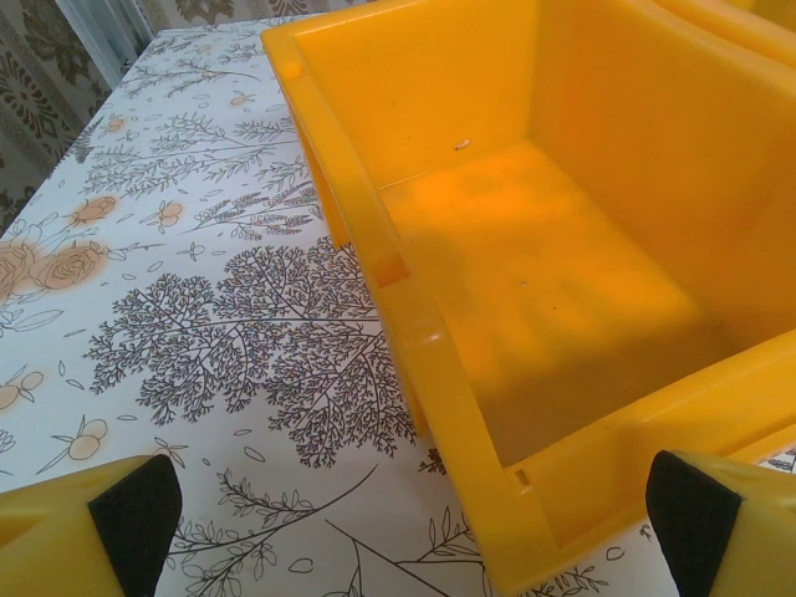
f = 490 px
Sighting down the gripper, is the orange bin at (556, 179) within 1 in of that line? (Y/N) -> N
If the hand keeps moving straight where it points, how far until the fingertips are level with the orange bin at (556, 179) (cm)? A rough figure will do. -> 15
